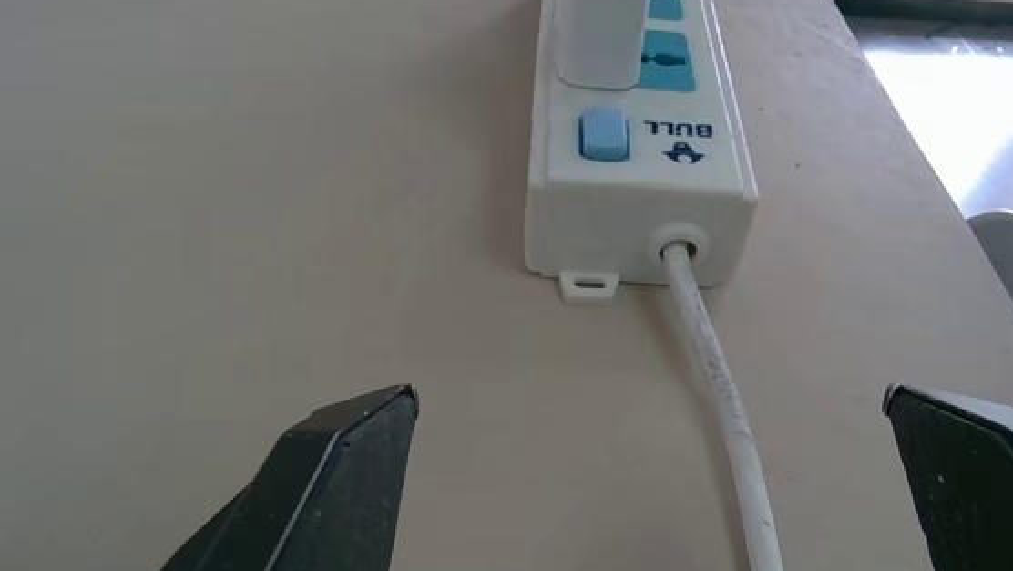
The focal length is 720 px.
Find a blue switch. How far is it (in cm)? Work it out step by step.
Position in the image: (605, 143)
Edge pixels: (578, 134), (629, 134)
Apparent size = 629 - 578 = 51 px
Real size ≈ 1.3 cm
Depth = focal length · real size / apparent size = 720 · 1.3 / 51 = 18.4 cm
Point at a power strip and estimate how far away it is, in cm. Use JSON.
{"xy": [642, 170], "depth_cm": 17.3}
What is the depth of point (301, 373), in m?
0.17
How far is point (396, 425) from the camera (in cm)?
9.3
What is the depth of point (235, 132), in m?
0.22
